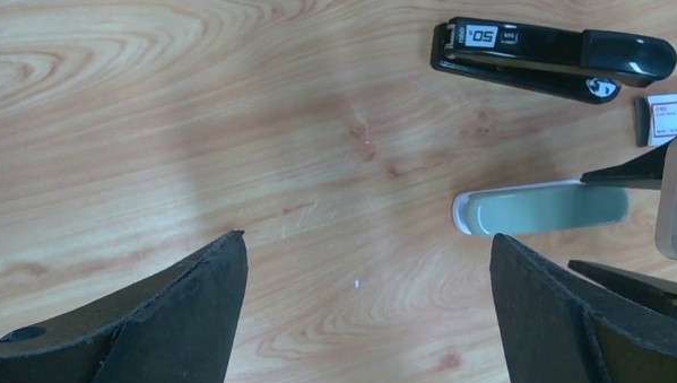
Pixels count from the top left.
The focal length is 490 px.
sensor-to-pixel (x=75, y=62) distance - 30 centimetres.
the stapler @ (x=545, y=48) depth value - 30 centimetres.
